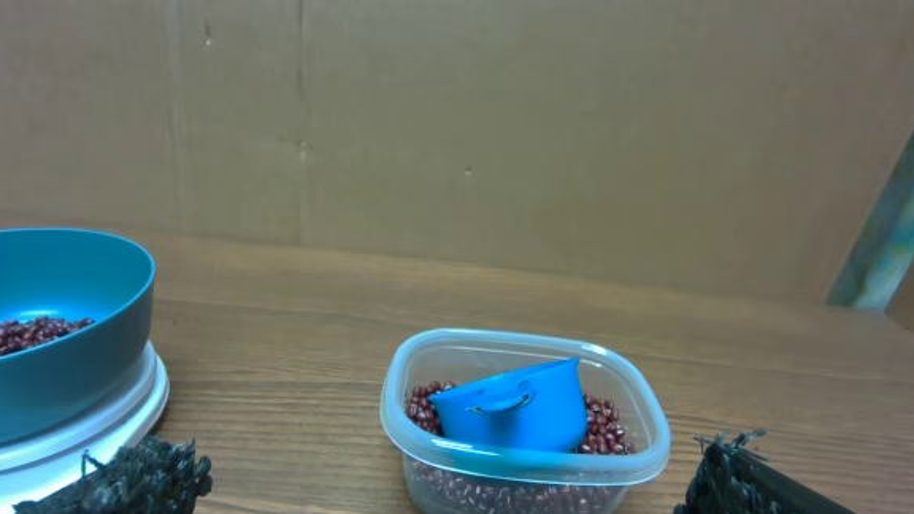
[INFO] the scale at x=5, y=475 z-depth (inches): 10.4
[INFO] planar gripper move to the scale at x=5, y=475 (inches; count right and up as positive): (-9.1, -5.1)
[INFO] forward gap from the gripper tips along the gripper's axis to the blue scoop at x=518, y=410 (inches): 5.5
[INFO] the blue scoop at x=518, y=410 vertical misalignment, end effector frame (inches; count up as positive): -3.8
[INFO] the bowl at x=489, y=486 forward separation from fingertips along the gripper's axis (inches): 5.1
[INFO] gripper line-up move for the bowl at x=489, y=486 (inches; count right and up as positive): (0.8, -5.4)
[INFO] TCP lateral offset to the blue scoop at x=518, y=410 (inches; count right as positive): 1.4
